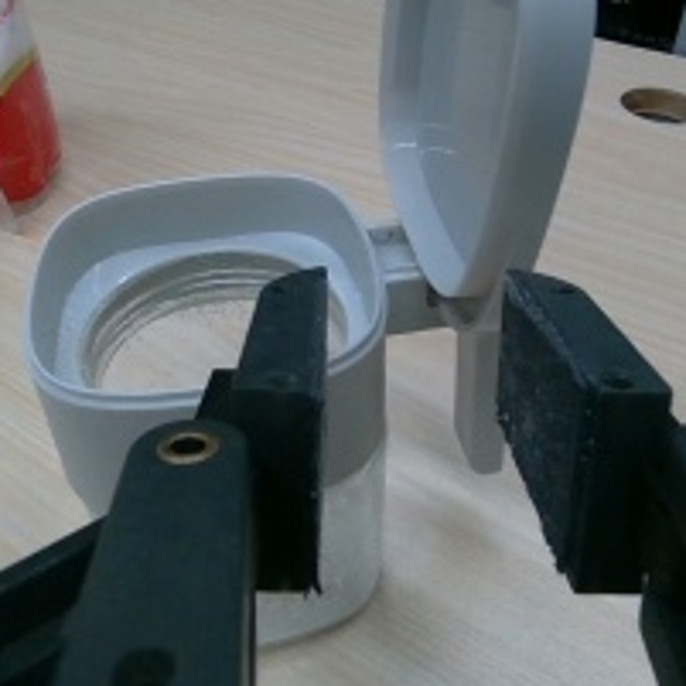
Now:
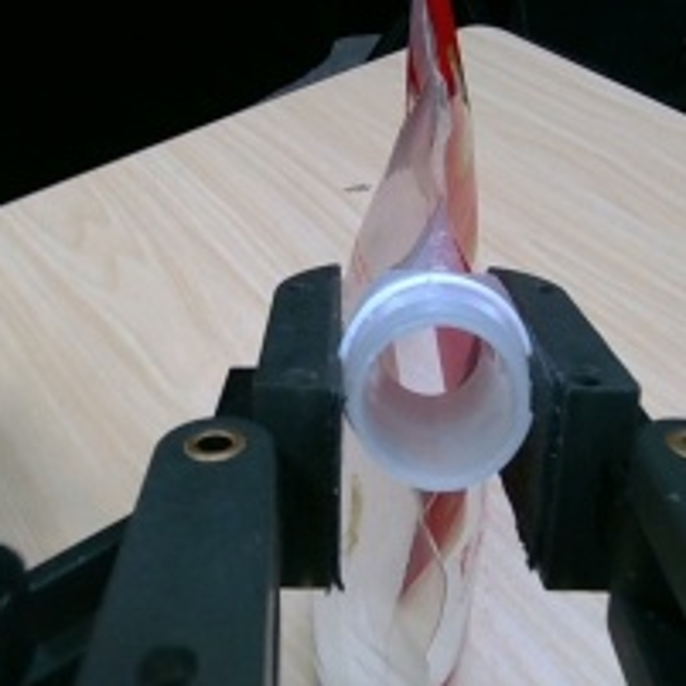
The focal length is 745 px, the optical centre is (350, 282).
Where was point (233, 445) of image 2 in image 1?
on the gripper
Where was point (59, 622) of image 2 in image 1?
on the gripper
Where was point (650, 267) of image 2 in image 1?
[223, 36]
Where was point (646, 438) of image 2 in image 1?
on the gripper
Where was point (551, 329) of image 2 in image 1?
on the gripper
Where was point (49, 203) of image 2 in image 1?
out of view
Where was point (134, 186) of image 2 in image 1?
out of view
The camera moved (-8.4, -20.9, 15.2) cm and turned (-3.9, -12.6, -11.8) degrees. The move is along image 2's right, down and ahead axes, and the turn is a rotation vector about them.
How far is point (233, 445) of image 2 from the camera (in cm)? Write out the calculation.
Match in image 1: it moves with the camera, so can't triangulate
Depth by eye ≈ 7.0 cm
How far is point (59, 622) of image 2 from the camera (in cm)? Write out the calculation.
Match in image 1: it moves with the camera, so can't triangulate
Depth by eye ≈ 6.3 cm
